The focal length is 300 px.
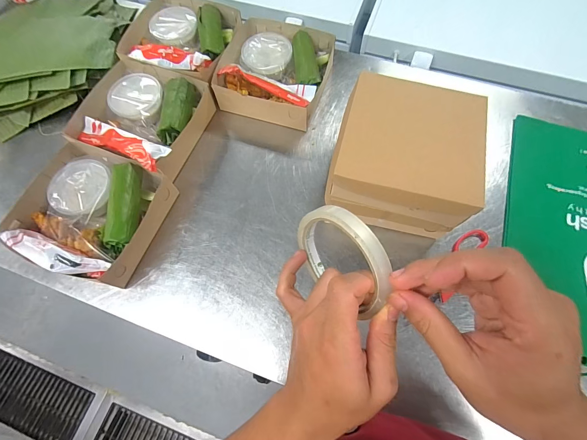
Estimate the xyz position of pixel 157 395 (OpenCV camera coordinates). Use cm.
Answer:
(-56.9, 73.5, 124.8)

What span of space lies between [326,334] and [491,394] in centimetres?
9.7

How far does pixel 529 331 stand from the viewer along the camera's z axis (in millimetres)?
147

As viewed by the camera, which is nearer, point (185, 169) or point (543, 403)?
point (543, 403)

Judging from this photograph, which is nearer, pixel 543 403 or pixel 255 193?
pixel 543 403

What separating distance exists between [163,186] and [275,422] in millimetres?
412

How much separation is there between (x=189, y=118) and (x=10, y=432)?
161.6 centimetres

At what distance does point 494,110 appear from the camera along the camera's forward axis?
24.72 inches

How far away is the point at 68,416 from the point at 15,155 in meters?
1.19

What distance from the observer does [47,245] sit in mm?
454

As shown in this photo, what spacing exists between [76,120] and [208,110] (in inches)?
9.61

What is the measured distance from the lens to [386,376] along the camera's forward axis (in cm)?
20.5

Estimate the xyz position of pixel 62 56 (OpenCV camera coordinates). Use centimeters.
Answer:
(-49.8, -35.3, 64.4)

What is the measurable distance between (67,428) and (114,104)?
1.39 metres

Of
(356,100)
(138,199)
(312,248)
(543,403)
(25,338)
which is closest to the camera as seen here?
(543,403)

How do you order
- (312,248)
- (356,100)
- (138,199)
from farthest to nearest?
1. (138,199)
2. (356,100)
3. (312,248)

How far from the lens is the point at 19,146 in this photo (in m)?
0.63

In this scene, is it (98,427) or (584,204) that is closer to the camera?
(584,204)

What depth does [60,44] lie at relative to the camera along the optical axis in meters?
0.66

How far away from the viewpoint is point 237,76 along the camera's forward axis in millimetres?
602

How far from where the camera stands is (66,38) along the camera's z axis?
2.173 ft

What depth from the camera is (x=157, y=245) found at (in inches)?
21.20

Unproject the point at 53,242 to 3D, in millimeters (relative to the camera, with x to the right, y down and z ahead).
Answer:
(-372, 35, 462)
